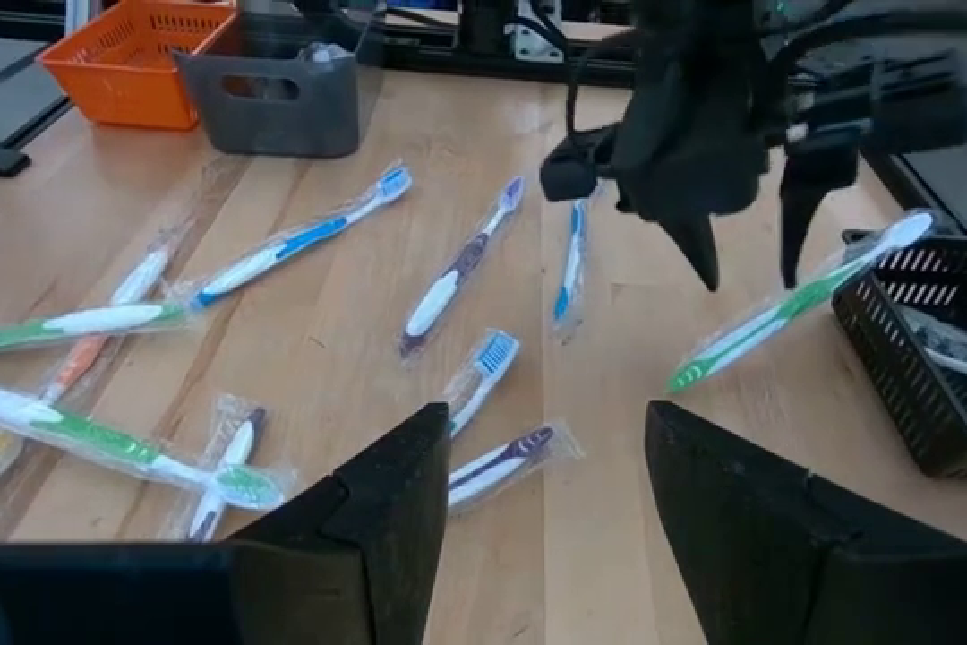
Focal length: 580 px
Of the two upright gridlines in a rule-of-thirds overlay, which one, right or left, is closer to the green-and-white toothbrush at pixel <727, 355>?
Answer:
Right.
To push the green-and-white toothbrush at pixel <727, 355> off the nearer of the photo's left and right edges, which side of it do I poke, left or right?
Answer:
Left.
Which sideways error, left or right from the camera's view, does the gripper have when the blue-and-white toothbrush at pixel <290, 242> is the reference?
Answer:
Right.
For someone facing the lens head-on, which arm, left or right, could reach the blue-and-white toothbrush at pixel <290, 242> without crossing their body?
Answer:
Right.
